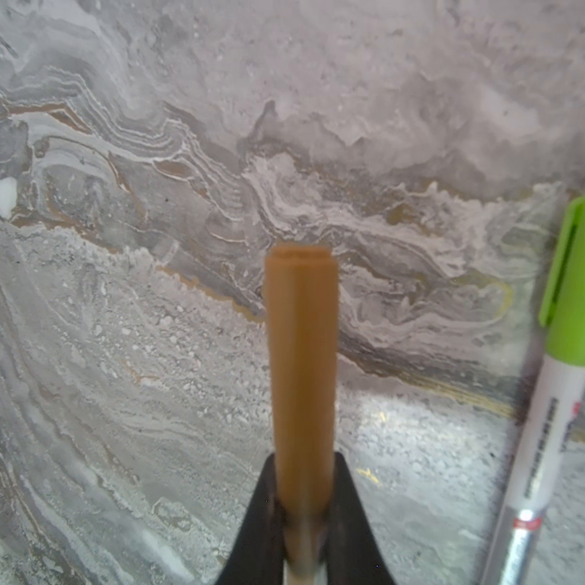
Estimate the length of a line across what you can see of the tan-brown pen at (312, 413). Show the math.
Physical size ≈ 1.1 cm
Edges: (273, 413), (334, 413)
Size in pixels = 334 - 273 = 61 px
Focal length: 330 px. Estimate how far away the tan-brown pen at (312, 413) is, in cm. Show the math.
Depth = focal length * physical size / size in pixels = 330 * 1.1 / 61 = 6.0 cm
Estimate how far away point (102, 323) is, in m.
0.145
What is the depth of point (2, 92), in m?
0.134
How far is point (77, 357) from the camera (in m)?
0.154
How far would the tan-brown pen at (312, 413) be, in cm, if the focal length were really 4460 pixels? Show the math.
Depth = focal length * physical size / size in pixels = 4460 * 1.1 / 61 = 80.4 cm
